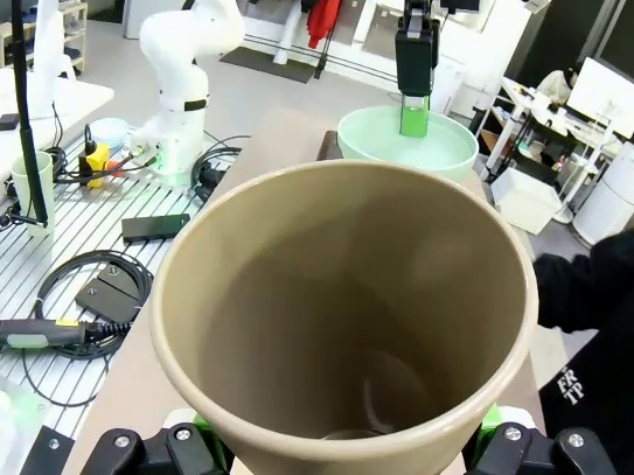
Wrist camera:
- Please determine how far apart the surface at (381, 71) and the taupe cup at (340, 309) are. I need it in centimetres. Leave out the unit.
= 445
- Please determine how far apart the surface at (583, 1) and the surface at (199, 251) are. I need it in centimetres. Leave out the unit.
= 484
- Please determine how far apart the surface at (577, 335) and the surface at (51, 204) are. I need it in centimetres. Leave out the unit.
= 247
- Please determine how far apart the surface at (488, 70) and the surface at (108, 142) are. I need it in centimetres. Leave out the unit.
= 409
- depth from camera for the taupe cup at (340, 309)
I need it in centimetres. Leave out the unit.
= 15
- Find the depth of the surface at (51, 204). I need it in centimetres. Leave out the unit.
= 73
